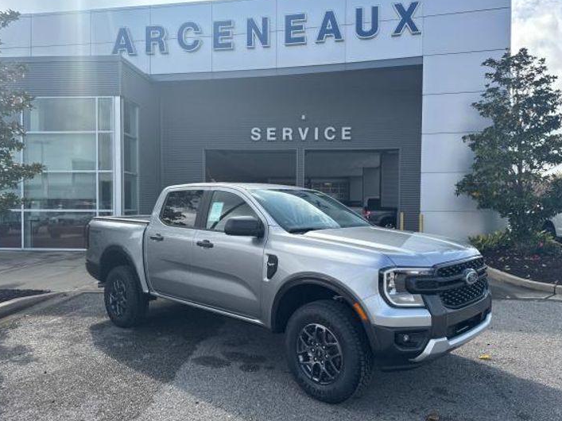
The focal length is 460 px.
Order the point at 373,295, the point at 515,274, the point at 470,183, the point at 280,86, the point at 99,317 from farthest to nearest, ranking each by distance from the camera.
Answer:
the point at 280,86 → the point at 470,183 → the point at 515,274 → the point at 99,317 → the point at 373,295

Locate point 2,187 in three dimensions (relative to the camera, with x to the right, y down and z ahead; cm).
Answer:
(-421, -35, 700)

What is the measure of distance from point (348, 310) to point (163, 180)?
1347 centimetres

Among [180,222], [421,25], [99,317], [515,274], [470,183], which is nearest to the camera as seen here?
[180,222]

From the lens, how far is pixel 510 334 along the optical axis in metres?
5.57

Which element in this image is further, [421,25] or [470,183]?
[421,25]

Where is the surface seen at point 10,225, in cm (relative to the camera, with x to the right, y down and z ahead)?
(-776, 45, 1327)

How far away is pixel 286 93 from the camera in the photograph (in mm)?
15808

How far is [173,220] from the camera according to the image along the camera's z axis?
17.6 feet

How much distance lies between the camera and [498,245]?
11.0 m

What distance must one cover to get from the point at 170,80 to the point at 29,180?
17.6ft

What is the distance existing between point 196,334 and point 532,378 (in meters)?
3.64

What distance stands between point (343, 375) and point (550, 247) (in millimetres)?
8667

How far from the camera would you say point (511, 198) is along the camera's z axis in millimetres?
10013

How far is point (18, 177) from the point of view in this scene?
7.05 m

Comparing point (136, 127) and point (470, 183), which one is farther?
point (136, 127)

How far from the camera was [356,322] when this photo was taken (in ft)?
12.0

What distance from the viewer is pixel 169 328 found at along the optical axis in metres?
5.79

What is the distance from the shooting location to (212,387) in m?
4.05

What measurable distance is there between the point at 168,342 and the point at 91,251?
1.97 m

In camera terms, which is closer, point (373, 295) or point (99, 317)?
point (373, 295)

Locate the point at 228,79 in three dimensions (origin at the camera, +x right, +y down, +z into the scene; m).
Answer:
(-1.76, -4.40, 15.46)

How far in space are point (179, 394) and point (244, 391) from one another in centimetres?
55
